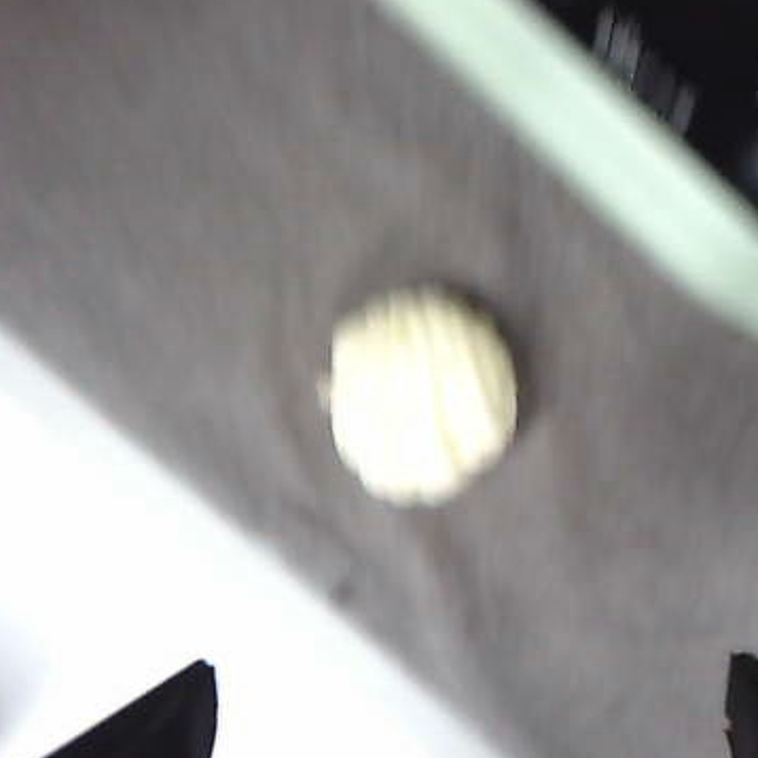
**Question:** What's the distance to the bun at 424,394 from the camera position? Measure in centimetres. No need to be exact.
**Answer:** 26 centimetres or so.

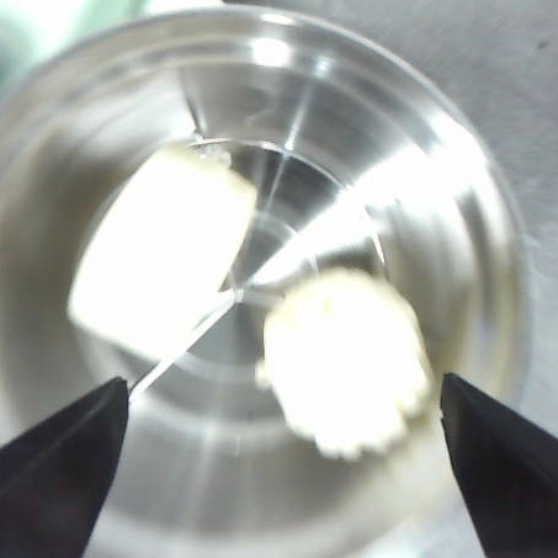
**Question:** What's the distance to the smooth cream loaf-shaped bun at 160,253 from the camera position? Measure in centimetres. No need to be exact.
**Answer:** 15 centimetres or so.

